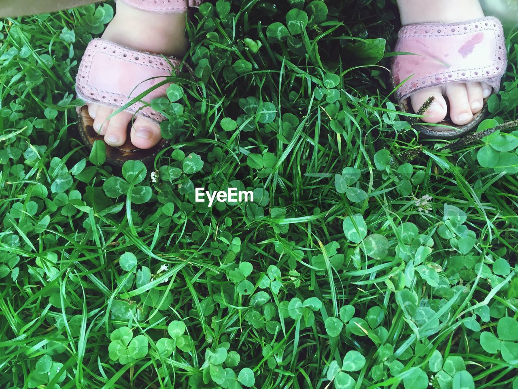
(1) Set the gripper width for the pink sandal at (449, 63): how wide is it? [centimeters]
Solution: 6.7 centimetres
